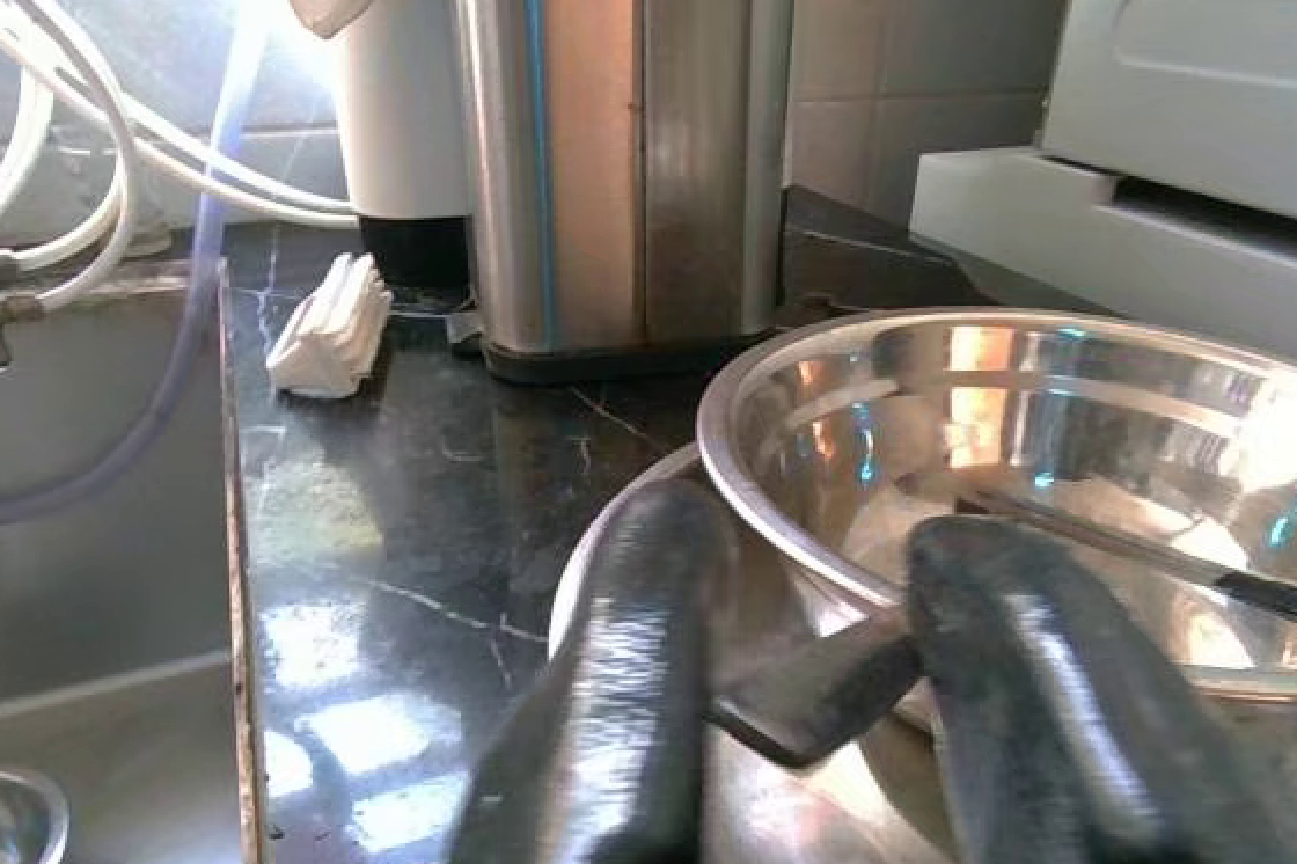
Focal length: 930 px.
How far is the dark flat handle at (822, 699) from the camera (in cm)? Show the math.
Actual size: about 1.1 cm
Opposite edges: (797, 649), (844, 744)
Size in the image = sqrt((844 - 797)^2 + (744 - 649)^2) = 106 px
Distance from the camera = focal length * actual size / size in the image = 930 * 1.1 / 106 = 9.7 cm
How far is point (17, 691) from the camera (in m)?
0.51
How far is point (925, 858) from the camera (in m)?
0.15
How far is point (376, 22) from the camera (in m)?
0.35
